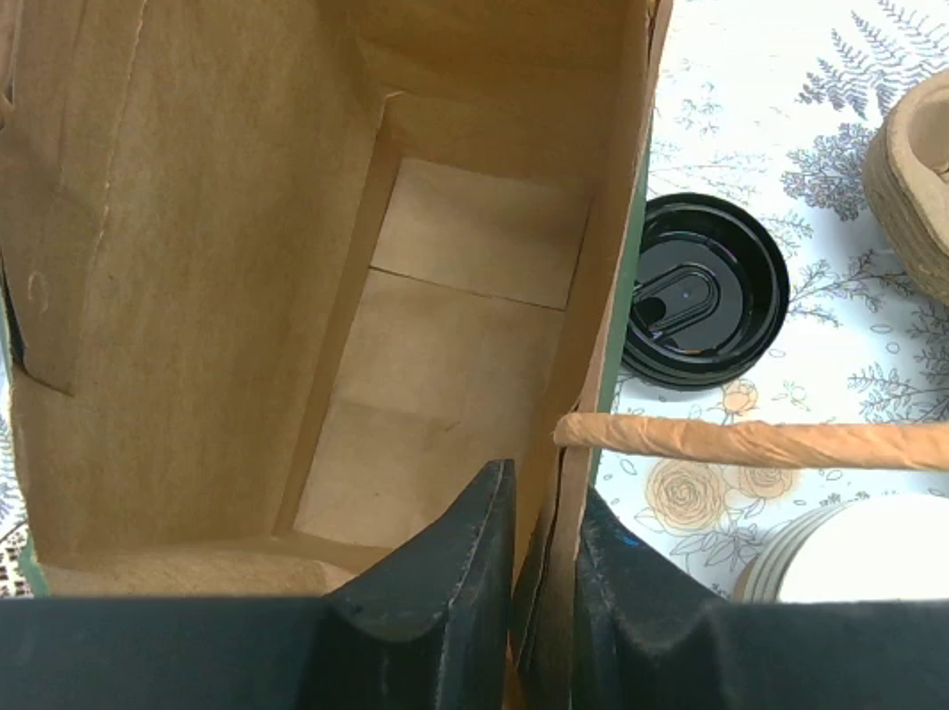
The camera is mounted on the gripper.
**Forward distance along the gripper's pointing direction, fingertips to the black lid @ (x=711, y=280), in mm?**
181 millimeters.

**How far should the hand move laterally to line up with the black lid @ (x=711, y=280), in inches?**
Estimate: 3.3 inches right.

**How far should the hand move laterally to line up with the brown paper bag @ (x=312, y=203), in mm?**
Roughly 81 millimeters left for the brown paper bag @ (x=312, y=203).

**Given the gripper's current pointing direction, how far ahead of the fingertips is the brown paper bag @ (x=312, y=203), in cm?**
Estimated 13.0 centimeters.

